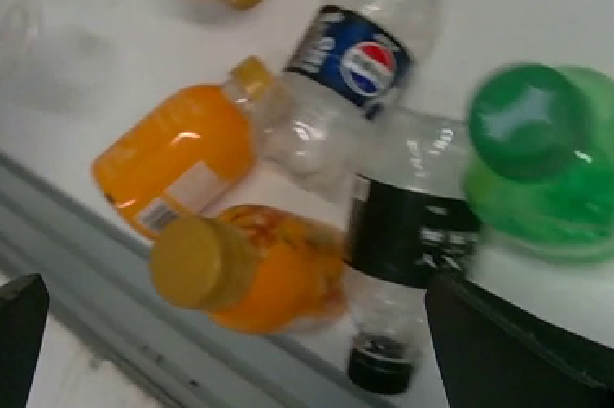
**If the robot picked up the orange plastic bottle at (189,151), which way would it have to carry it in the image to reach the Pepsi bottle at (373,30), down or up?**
up

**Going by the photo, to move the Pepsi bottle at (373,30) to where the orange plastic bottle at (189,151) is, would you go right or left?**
left

